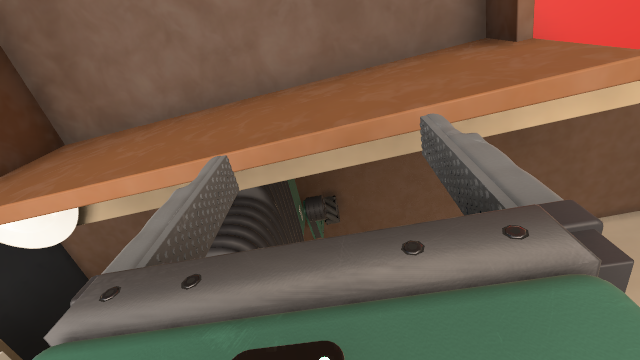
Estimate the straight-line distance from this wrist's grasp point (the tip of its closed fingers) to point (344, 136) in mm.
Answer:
67

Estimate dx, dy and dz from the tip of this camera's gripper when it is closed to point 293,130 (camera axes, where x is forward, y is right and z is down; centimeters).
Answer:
(7.9, -2.4, -2.7)

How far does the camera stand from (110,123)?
0.48 meters

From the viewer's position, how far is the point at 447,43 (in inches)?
16.61

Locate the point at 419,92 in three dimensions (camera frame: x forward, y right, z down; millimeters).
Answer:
(272, 85, -75)

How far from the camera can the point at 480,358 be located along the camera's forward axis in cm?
4.4

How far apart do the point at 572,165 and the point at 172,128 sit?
5.043 feet

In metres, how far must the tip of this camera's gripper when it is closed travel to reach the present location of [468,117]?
0.13

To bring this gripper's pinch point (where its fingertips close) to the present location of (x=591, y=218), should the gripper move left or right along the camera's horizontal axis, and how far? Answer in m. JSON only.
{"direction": "right", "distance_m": 0.063}

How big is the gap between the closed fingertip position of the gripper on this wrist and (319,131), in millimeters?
65

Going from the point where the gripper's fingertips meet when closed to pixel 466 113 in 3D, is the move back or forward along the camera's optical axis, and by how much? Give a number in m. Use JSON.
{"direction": "forward", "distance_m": 0.052}

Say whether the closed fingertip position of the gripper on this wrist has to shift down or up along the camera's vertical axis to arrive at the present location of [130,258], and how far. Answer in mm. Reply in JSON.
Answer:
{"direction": "down", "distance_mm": 41}

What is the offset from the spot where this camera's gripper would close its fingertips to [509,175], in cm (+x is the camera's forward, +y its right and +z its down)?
(-8.3, 5.9, 1.3)

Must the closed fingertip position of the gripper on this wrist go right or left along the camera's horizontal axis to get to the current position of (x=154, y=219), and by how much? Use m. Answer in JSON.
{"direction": "left", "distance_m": 0.070}

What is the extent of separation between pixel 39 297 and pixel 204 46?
1605mm

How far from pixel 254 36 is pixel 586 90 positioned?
0.36m

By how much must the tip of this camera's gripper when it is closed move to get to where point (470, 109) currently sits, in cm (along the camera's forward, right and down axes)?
(5.1, 10.9, -3.8)

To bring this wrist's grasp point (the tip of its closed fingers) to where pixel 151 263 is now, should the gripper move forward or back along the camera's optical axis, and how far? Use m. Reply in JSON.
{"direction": "back", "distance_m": 0.079}

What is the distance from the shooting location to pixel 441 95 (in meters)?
0.25

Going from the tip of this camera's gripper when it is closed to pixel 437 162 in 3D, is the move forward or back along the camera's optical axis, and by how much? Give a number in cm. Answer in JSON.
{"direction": "back", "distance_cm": 3.4}
